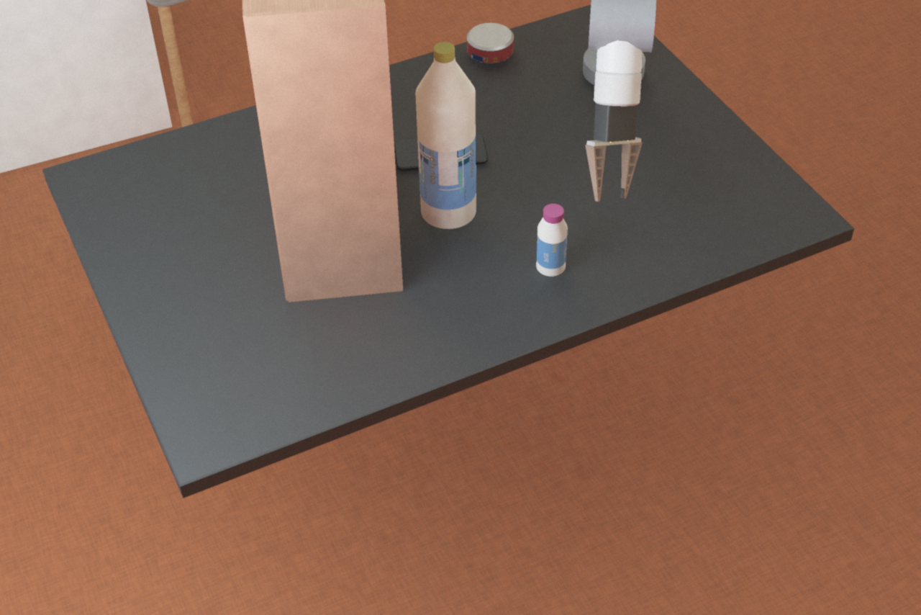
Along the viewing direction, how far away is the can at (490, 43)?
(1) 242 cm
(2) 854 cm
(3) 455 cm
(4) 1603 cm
(1)

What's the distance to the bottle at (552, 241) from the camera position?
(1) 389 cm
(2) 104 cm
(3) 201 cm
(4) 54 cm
(3)

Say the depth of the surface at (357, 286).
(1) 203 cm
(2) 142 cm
(1)

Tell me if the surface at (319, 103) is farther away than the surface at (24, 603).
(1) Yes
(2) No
(2)

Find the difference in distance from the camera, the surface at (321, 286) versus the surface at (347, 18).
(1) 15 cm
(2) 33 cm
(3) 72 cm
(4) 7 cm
(2)

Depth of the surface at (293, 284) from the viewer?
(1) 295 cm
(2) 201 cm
(2)

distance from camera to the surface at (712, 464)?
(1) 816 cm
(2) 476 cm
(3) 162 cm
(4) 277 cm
(4)

